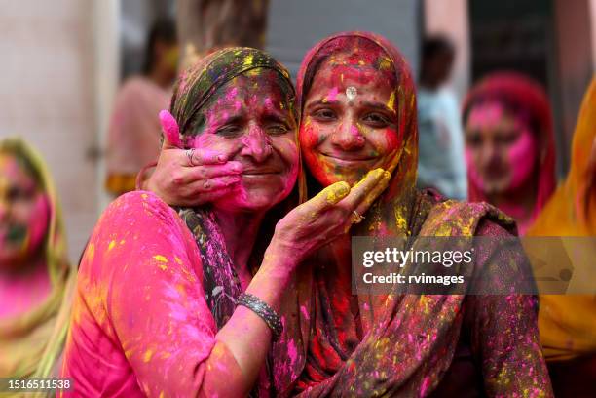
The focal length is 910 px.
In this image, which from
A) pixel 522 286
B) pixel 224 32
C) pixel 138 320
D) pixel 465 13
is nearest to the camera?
pixel 138 320

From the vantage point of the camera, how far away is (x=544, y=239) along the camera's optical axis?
2.94 metres

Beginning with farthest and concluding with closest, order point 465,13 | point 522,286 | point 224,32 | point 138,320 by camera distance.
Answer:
point 465,13
point 224,32
point 522,286
point 138,320

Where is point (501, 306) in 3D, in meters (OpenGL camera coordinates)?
(0.56, -0.30, -2.53)

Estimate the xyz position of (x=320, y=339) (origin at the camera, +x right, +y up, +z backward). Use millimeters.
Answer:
(65, -402, -2609)

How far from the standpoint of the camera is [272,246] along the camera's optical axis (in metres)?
2.37

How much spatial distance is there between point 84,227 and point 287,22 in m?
1.78

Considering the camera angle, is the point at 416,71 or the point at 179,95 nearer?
the point at 179,95

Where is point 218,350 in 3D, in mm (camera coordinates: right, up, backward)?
(-187, -356, -2148)

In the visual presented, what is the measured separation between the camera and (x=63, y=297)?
3465 mm

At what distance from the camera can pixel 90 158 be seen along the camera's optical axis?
21.7 feet

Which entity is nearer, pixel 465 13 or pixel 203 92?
pixel 203 92

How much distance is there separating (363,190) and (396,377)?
1.69 feet

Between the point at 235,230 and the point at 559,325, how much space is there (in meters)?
1.14

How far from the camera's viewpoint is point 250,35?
14.9 feet

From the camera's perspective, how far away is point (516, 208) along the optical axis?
4164mm

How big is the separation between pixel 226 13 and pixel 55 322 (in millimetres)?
1937

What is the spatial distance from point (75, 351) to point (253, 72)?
0.90 metres

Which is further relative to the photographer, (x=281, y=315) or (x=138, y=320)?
(x=281, y=315)

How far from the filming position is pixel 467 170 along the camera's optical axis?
14.3 feet

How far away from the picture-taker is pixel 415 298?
99.1 inches

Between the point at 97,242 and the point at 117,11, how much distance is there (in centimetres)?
482

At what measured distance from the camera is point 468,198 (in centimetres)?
411
